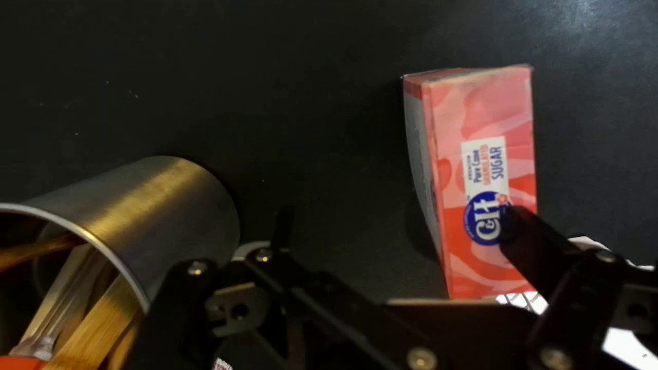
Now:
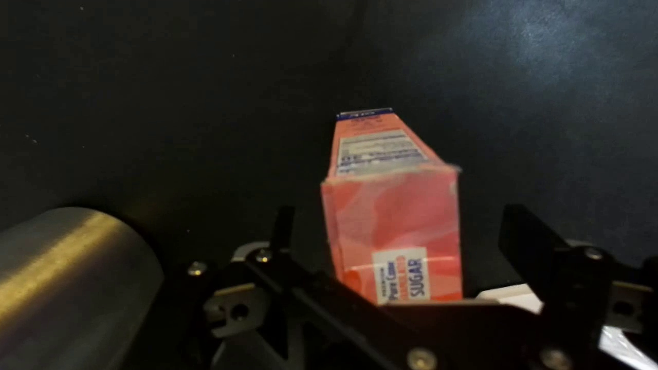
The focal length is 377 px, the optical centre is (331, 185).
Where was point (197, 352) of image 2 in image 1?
on the gripper
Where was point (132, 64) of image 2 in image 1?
[226, 29]
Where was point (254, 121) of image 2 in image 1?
[329, 81]
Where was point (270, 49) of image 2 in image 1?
[347, 17]
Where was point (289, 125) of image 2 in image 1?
[359, 85]
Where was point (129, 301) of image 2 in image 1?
[216, 235]
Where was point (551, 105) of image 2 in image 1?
[601, 70]
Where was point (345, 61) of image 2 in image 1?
[413, 28]
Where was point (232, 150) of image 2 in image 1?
[306, 108]
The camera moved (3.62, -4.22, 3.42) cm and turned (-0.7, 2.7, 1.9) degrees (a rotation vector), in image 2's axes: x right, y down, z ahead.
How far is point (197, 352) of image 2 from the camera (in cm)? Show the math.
In image 1: it moves with the camera, so can't triangulate
Estimated depth ≈ 8.3 cm
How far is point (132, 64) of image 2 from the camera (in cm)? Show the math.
In image 1: (226, 29)
Lens distortion: small
Corrected for the turn = (226, 29) rotated by (0.7, -2.7, -1.9) degrees = (201, 25)
Parallax in x = 201 − 132 = 69 px
Pixels from centre = 201 − 331 = -130 px
Depth = (focal length × move right − pixels from centre × move ahead) / parallax = (377 × 3.62 − (-130) × 3.42) / 69 = (1364.74 − (-444.6)) / 69 = 1809.34 / 69 = 26.2 cm
